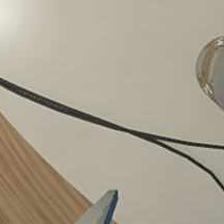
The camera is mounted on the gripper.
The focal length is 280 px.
camera-to-surface at (x=15, y=158) distance	0.319 metres
lens-to-surface at (x=216, y=29) distance	0.249 metres
camera range to the surface at (x=191, y=143)	0.274 metres
dist the surface at (x=216, y=29) to the surface at (x=9, y=67)	0.221 metres
point-to-point distance the surface at (x=207, y=187)–the surface at (x=191, y=143)	0.057 metres
